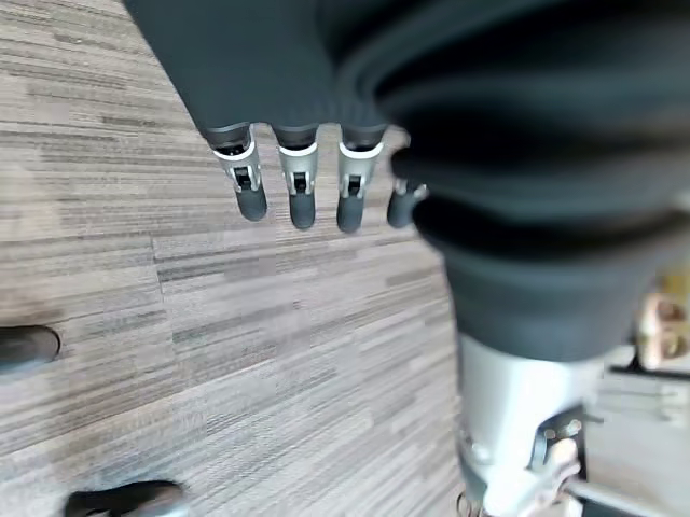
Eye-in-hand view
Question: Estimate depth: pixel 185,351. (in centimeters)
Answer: 61.0 centimeters

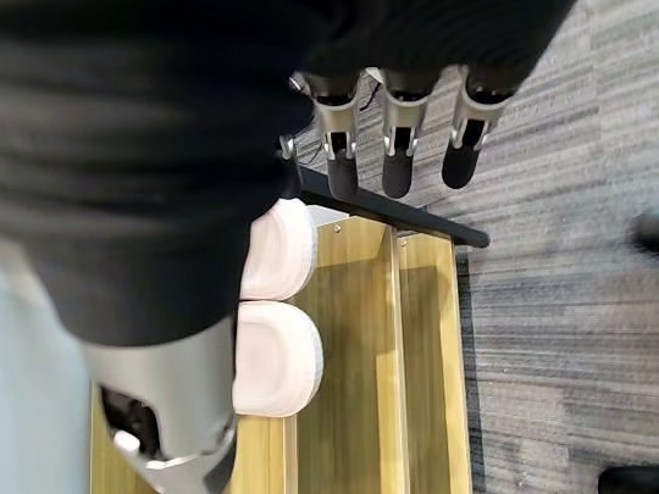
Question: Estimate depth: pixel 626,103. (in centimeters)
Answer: 56.8 centimeters

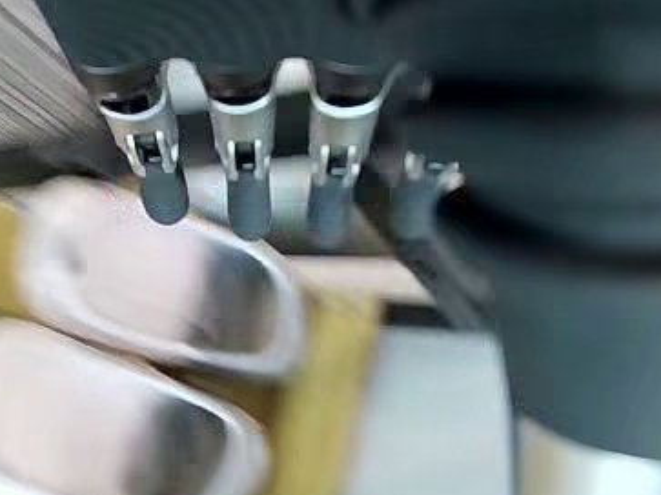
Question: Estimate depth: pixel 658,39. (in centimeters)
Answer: 4.3 centimeters

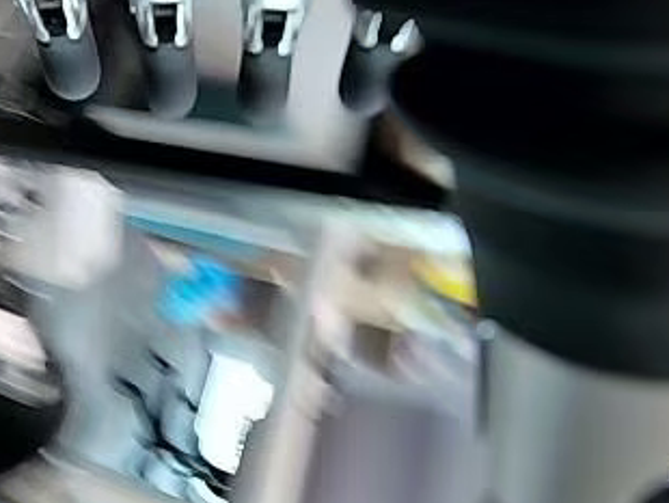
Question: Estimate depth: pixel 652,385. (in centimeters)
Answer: 7.9 centimeters

